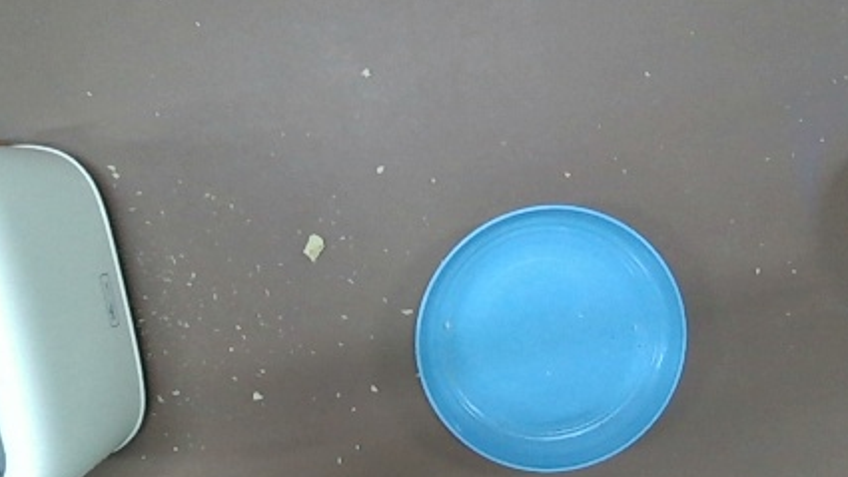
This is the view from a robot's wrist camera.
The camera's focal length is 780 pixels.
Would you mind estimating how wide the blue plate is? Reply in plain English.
Approximately 7.8 inches.

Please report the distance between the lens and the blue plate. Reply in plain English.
Somewhere near 22.9 inches.

